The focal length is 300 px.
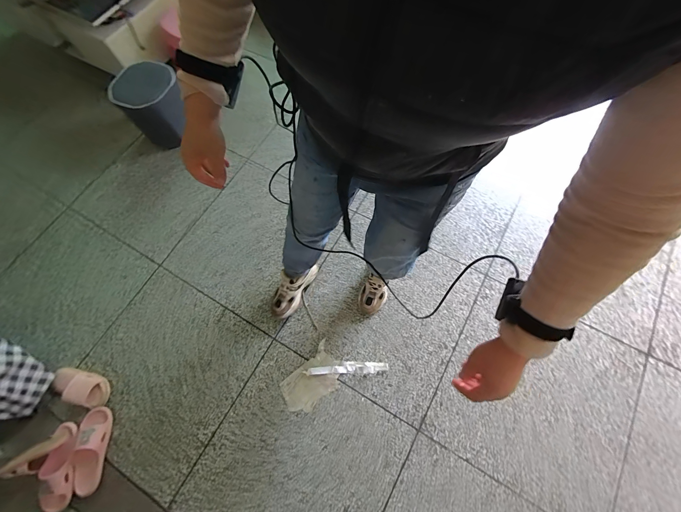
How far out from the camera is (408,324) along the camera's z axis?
1.131m

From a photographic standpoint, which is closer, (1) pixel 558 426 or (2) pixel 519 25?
(2) pixel 519 25

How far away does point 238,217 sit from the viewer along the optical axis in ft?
4.307

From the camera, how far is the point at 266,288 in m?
1.195

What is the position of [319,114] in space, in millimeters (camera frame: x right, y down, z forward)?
(-24, -165, 344)

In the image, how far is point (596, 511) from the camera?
901 mm

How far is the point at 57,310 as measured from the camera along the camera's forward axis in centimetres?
117.9

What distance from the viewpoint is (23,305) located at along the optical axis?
1190 mm

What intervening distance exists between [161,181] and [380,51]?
4.886 ft

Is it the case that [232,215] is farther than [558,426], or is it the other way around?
[232,215]

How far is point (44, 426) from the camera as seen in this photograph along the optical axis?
42.31 inches

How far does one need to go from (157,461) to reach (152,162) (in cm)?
124.2

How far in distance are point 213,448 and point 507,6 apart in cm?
127.0

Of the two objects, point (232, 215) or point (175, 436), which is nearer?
point (175, 436)

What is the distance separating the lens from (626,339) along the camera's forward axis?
3.538 ft

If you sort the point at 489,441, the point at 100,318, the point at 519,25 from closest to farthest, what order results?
the point at 519,25 < the point at 489,441 < the point at 100,318

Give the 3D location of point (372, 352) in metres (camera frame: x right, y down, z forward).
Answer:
(0.117, 0.357, 1.096)

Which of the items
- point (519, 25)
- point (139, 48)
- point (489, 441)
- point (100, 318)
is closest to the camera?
point (519, 25)

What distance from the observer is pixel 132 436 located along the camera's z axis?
3.393ft

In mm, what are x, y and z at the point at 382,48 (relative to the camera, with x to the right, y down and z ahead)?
(24, -120, 171)

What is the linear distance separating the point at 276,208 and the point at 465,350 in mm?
957

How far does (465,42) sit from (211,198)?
136.1cm

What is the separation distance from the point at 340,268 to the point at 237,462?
29.87 inches
